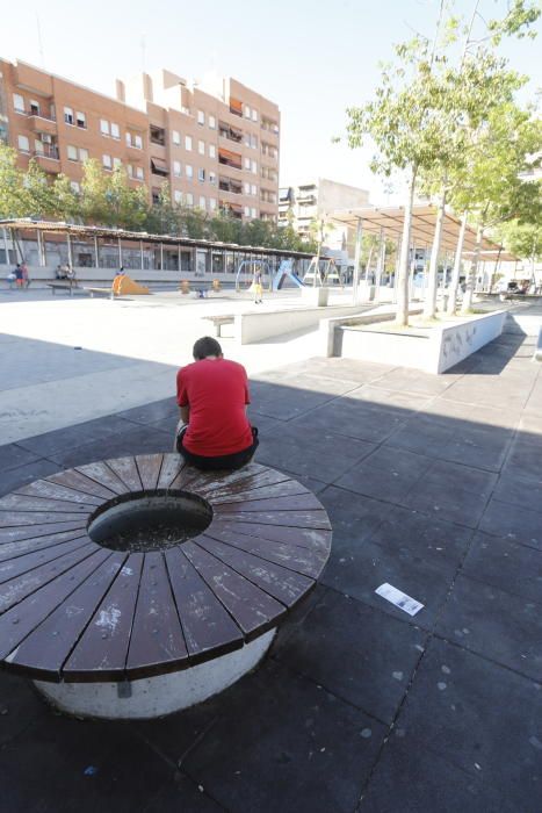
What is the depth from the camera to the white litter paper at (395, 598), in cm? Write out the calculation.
Edge pixels: (378, 586), (419, 612)
Physical size across the line of sight ≈ 30.6 cm
Apparent size = √((419 - 378)² + (612 - 586)²) = 49 px
Focal length ≈ 450 px
Distance = focal length · physical size / apparent size = 450 · 30.6 / 49 = 281.0 cm
